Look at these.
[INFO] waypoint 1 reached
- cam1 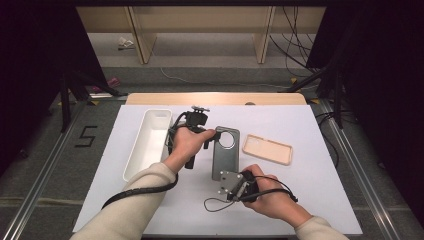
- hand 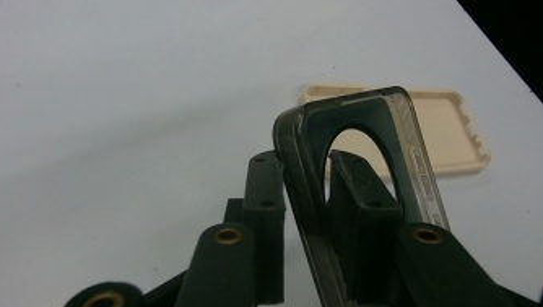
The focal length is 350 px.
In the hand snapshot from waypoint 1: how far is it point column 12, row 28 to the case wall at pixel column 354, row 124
24.2cm
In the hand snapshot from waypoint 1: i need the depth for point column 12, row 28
23.2cm
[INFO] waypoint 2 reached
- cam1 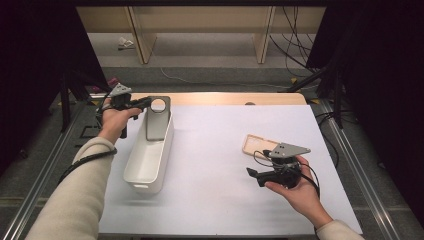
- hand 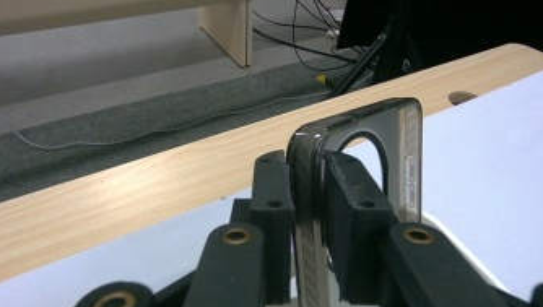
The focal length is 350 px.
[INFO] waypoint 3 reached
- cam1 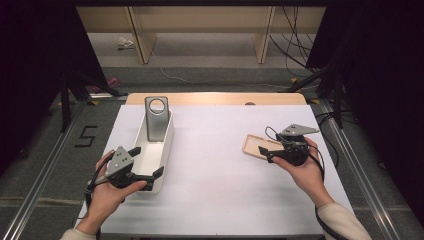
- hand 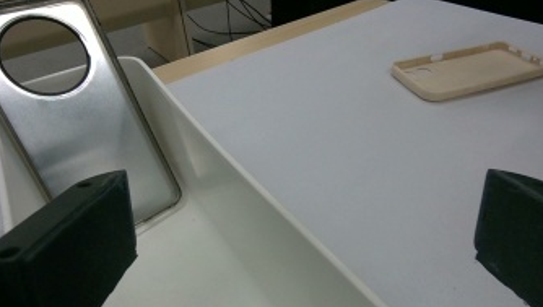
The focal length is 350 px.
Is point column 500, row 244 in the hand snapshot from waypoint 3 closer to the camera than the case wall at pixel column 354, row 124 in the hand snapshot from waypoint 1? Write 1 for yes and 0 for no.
1
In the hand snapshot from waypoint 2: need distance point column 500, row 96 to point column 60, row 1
134.3cm
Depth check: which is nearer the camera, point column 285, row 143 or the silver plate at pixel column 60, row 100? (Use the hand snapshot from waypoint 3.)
the silver plate at pixel column 60, row 100
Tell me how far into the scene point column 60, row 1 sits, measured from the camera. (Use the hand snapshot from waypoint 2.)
120.1cm
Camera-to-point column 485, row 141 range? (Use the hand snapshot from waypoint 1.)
31.5cm
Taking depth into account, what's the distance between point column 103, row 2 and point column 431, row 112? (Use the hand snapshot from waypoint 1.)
28.8cm
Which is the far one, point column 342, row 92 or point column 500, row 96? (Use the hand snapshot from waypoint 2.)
point column 342, row 92
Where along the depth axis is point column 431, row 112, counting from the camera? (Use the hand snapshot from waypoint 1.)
31.8cm
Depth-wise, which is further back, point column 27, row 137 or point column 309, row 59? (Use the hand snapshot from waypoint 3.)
point column 309, row 59
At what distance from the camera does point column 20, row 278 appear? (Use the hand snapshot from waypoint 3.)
5.5cm
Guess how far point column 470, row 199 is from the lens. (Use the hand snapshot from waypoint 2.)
29.9cm
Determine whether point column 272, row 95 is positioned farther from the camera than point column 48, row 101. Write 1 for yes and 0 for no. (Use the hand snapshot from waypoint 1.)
1
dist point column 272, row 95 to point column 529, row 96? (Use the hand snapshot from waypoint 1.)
29.9cm
